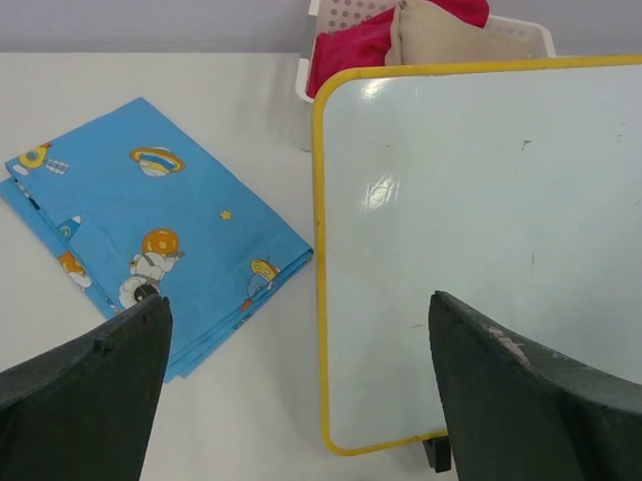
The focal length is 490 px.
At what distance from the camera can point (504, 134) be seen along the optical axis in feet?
0.990

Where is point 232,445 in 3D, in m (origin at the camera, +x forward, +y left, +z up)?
(0.385, 0.072, -0.165)

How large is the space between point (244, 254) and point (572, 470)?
0.415 m

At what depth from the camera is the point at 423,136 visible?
0.288 m

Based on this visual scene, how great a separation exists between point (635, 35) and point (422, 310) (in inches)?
26.94

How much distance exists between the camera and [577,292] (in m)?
0.367

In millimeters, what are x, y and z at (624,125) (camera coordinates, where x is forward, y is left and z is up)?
(322, -198, 75)

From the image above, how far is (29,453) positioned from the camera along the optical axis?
70mm

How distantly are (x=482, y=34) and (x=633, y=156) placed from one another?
296 millimetres

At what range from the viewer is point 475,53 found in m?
0.543

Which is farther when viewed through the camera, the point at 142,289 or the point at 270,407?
the point at 142,289

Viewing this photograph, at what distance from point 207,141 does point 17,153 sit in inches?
7.86

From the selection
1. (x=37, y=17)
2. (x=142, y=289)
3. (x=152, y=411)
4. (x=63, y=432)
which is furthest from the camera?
(x=37, y=17)

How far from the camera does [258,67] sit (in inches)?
24.53

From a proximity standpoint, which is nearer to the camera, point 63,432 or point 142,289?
point 63,432

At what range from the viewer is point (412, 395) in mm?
362

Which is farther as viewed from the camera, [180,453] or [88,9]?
[88,9]

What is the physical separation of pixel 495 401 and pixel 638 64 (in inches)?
11.88

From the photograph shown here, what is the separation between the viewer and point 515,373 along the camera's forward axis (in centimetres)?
8.9

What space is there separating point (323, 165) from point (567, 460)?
8.70 inches

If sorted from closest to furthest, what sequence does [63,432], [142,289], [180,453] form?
[63,432] < [180,453] < [142,289]

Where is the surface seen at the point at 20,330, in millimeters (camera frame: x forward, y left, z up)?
(407, 260, -78)

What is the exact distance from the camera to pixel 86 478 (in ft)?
0.288
